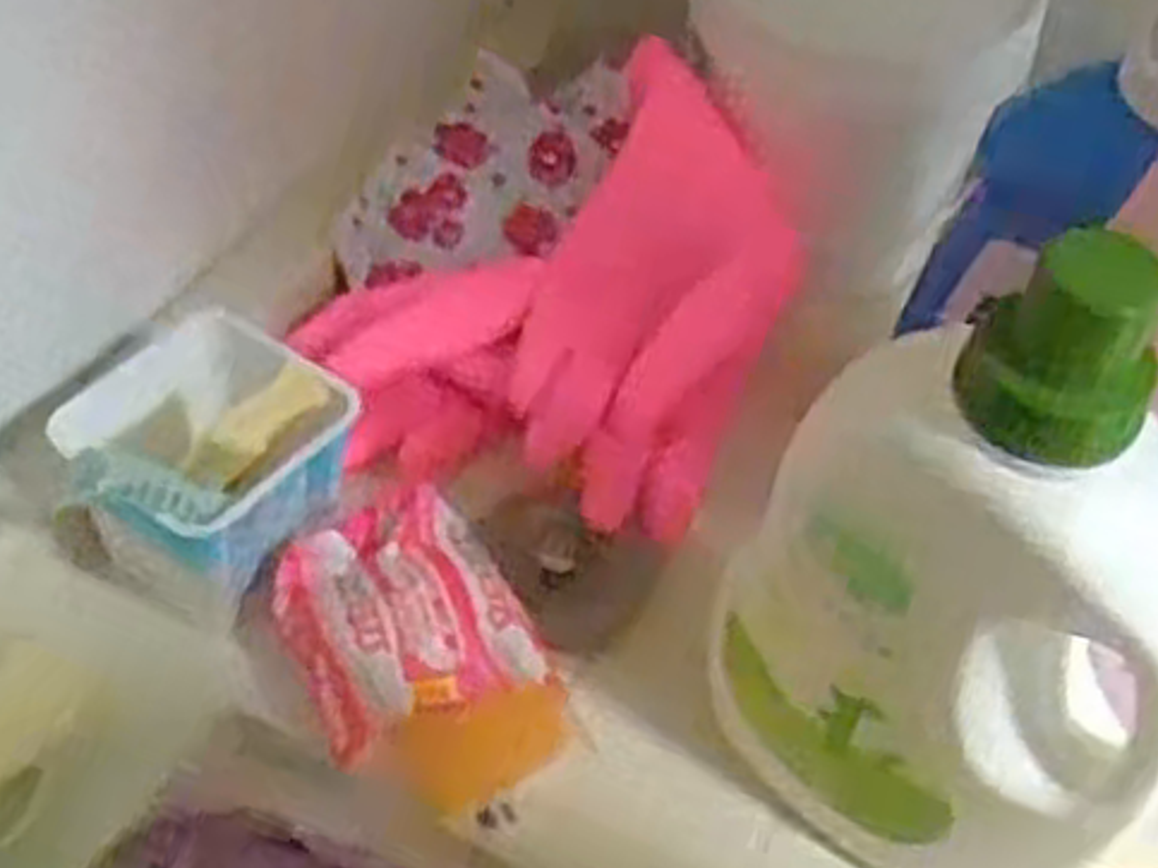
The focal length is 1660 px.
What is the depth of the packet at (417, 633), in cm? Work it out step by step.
Edge pixels: (327, 522), (502, 801)
True size ≈ 13.7 cm
Apparent size = √((502 − 327)² + (801 − 522)²) = 329 px
Distance = focal length × true size / apparent size = 1660 × 13.7 / 329 = 69.1 cm
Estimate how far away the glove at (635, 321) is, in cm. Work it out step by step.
Edge pixels: (706, 84), (534, 472)
True size ≈ 20.2 cm
Apparent size = √((706 − 534)² + (472 − 84)²) = 424 px
Distance = focal length × true size / apparent size = 1660 × 20.2 / 424 = 79.1 cm
